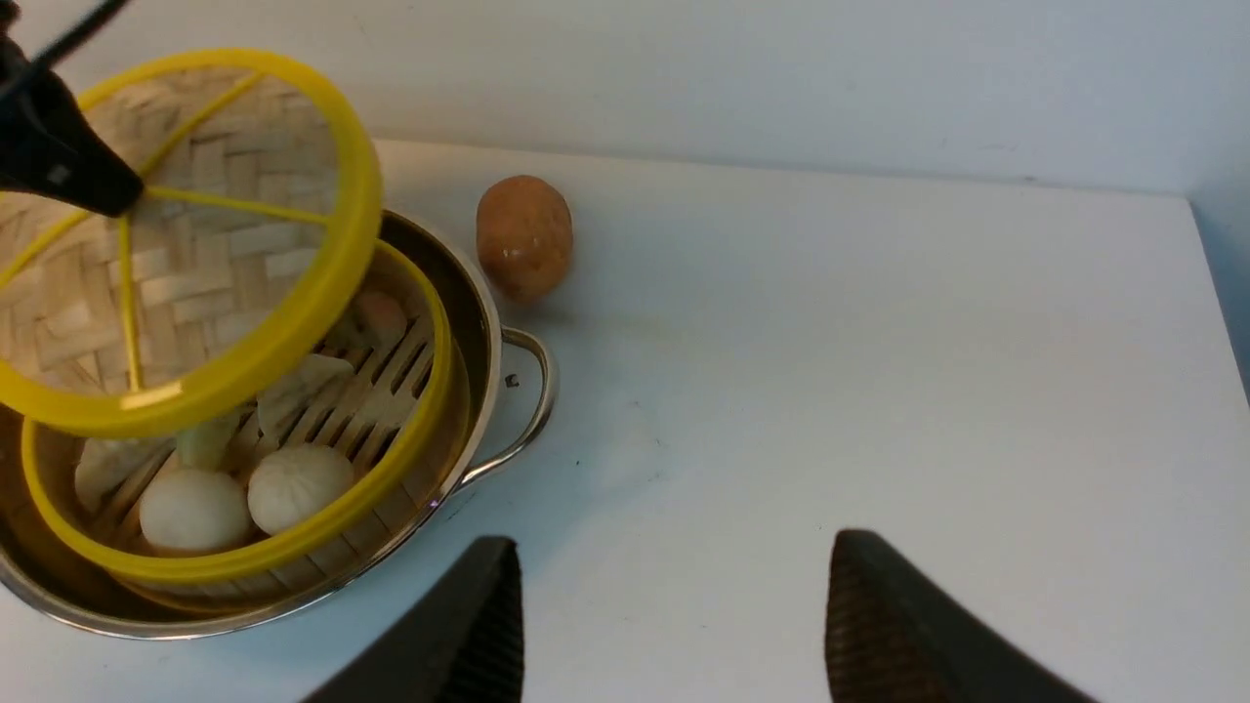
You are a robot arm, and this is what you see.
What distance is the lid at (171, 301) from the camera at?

approximately 39.3 centimeters

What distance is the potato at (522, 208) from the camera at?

approximately 54.8 centimeters

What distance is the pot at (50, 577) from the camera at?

approximately 41.5 centimeters

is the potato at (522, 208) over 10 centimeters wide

no

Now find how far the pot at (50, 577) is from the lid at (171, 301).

approximately 14.6 centimeters

